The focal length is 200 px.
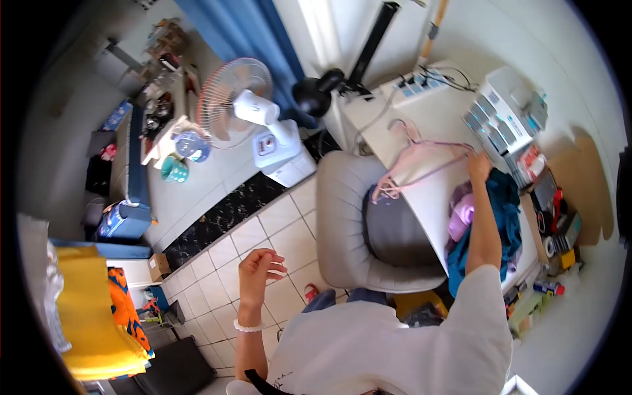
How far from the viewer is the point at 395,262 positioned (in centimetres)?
81.9

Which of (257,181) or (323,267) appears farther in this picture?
(257,181)

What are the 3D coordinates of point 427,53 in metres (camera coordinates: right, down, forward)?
(0.426, -0.605, 0.598)

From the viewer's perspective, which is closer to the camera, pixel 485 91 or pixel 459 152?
pixel 485 91

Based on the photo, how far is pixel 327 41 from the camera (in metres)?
0.473

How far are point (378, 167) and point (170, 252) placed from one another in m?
2.052

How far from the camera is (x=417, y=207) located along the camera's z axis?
0.550 m

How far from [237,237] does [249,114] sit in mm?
1047

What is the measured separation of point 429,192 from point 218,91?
2.579 ft

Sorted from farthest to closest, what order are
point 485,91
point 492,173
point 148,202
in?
point 148,202 > point 492,173 > point 485,91

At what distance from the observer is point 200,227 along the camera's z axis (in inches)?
59.69

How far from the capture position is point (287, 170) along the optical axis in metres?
1.168

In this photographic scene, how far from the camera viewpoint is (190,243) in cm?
151.3

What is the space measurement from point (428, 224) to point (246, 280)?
503mm

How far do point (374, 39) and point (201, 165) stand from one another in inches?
66.98

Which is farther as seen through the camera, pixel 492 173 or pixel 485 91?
pixel 492 173

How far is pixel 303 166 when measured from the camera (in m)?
1.211

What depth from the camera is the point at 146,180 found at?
1509 millimetres

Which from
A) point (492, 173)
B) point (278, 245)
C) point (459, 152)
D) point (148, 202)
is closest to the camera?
point (492, 173)

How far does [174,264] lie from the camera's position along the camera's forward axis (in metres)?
1.536

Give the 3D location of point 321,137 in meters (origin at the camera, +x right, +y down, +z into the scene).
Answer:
(-0.034, -0.438, 1.421)

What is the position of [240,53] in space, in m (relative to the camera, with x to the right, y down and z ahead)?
(-0.371, -0.626, 0.649)

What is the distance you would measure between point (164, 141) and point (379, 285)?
1906 mm
